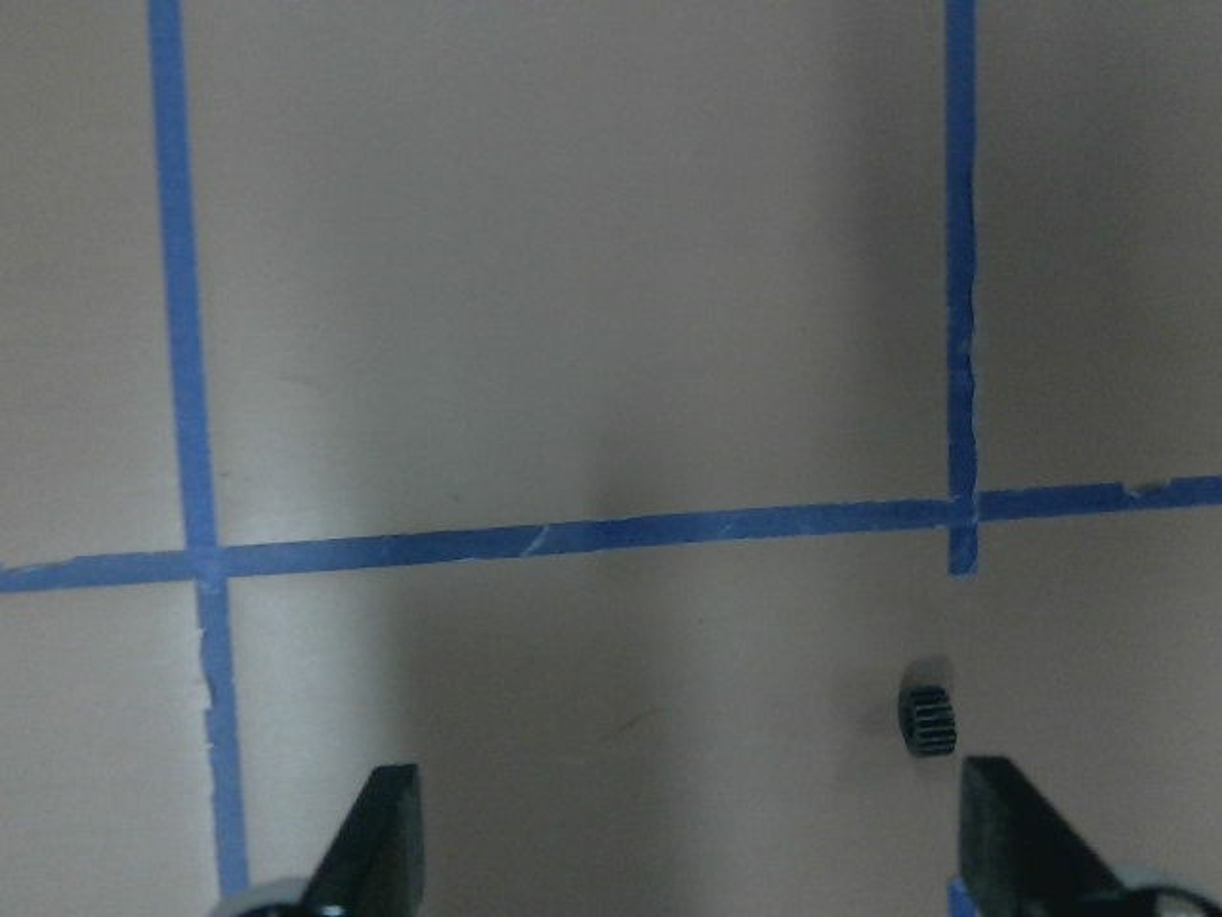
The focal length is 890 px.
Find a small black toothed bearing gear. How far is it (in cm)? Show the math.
Location: (927, 715)
Endpoints: (927, 686), (927, 755)
Span in the image = 755 − 686 = 69 px
Real span ≈ 2.3 cm
Depth = focal length × real span / span in the image = 890 × 2.3 / 69 = 29.7 cm
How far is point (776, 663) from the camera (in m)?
0.29
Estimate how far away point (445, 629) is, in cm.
28.4
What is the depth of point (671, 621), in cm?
28.8
